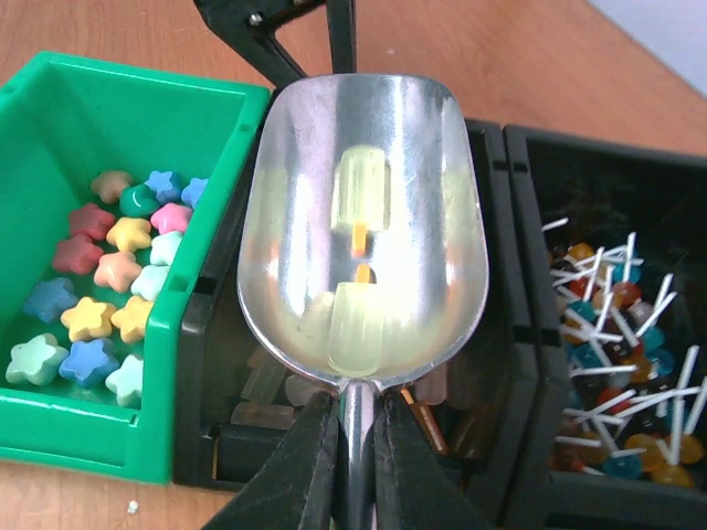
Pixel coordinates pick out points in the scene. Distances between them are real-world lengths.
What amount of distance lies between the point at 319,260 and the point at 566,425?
6.43 inches

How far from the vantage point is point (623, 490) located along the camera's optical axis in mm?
161

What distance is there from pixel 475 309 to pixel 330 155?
59 mm

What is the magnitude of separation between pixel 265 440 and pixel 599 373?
0.167m

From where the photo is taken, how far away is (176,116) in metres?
0.234

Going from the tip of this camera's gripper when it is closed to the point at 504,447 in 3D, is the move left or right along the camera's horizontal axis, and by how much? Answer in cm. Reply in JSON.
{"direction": "right", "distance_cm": 5.0}

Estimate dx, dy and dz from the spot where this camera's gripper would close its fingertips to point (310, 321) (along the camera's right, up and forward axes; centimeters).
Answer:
(-1.1, 2.0, 0.6)

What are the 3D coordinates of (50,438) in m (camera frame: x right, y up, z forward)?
(-0.110, -0.063, 0.155)

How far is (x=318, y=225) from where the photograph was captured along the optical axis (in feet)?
0.369

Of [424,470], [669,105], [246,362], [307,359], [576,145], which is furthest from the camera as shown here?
[669,105]

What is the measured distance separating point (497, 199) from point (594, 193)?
0.088 m

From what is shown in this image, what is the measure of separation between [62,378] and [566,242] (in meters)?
0.280

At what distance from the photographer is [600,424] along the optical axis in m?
0.205

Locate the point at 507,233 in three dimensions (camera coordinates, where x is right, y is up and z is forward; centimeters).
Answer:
(6.4, 1.3, 18.0)

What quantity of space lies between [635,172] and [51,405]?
0.287 m

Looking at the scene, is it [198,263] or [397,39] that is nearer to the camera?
[198,263]

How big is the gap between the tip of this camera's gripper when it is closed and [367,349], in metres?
0.015

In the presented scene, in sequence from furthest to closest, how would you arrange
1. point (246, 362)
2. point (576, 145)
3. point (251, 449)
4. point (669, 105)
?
1. point (669, 105)
2. point (576, 145)
3. point (246, 362)
4. point (251, 449)

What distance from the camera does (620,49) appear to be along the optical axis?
0.466 meters

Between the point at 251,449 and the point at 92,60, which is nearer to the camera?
the point at 251,449

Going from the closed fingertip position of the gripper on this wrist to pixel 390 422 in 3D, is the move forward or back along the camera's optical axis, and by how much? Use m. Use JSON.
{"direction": "back", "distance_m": 0.019}

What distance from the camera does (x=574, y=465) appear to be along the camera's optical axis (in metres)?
0.192

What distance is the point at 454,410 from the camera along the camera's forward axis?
7.74 inches

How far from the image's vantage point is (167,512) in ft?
0.578

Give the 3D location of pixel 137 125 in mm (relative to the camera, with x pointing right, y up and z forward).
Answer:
(-121, 78, 240)

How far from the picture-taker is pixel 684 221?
236 mm

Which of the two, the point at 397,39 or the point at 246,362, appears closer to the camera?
the point at 246,362
